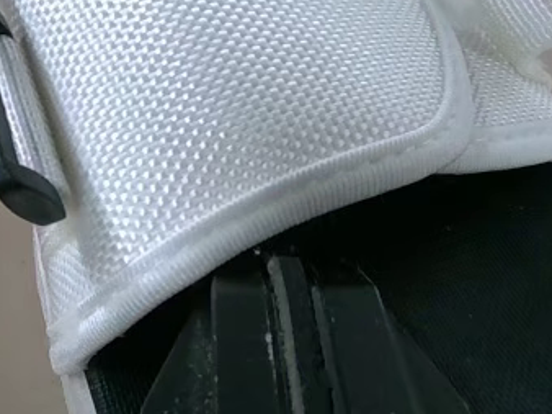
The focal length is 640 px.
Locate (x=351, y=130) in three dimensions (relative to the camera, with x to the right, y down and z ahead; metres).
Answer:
(0.010, -0.011, 0.090)

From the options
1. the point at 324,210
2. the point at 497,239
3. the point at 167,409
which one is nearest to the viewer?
the point at 167,409

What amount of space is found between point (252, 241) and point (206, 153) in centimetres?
1.3

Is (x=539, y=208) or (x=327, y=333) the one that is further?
(x=539, y=208)

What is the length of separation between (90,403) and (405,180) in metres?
0.06

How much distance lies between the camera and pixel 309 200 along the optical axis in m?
0.09

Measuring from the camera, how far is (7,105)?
0.08 m

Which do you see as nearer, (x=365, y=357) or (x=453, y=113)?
(x=365, y=357)

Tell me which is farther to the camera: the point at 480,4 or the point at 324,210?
the point at 480,4

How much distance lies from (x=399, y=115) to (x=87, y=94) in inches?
1.80

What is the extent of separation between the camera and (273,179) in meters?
0.08

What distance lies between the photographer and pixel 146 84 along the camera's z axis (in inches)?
3.56

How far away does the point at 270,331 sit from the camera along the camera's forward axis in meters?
0.07

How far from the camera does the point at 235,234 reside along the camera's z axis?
0.08m

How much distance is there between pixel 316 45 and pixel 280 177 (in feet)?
0.08

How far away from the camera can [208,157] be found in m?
0.09

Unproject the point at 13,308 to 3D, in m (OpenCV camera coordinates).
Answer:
(-0.046, 0.018, 0.108)

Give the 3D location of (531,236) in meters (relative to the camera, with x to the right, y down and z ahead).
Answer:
(0.046, 0.005, 0.120)

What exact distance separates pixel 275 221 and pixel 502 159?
5.1 cm

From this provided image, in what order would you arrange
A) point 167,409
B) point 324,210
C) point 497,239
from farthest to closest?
point 497,239 → point 324,210 → point 167,409

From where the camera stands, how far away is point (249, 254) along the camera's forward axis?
0.09 m

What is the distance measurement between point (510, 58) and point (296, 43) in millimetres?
51

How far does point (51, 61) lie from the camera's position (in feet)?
0.31
